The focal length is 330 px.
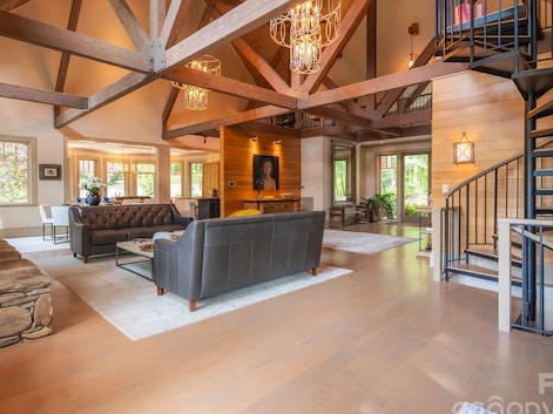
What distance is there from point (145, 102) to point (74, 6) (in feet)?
9.78

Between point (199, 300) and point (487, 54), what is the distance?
359 cm

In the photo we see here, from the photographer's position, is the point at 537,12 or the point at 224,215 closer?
the point at 537,12

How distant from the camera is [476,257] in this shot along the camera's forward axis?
3989 millimetres

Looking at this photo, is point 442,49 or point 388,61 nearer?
point 442,49

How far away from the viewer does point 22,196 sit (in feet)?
26.4

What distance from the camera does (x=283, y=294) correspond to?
11.7 ft

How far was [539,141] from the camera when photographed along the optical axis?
3.86 meters

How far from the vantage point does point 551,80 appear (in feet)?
8.93

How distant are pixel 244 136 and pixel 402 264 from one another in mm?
6018

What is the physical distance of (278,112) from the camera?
7.01 meters

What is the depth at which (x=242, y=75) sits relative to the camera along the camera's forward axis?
10.9 m

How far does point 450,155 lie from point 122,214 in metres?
5.42

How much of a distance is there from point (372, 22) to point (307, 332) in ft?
26.4

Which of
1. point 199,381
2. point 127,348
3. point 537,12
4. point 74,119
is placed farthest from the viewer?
point 74,119

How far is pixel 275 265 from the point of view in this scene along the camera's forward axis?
3761mm

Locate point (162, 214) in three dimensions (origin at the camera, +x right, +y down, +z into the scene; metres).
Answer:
(-2.14, 0.12, 6.34)

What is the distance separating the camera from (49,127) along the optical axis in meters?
8.21

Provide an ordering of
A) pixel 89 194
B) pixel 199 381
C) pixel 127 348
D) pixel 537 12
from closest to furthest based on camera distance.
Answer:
pixel 199 381 → pixel 127 348 → pixel 537 12 → pixel 89 194

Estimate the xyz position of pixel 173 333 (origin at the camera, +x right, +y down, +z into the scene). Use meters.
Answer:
(-0.80, 0.98, 2.67)

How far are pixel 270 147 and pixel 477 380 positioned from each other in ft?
28.5

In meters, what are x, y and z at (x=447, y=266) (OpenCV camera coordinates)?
(2.10, 0.72, 4.06)

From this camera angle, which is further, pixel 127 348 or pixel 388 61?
pixel 388 61
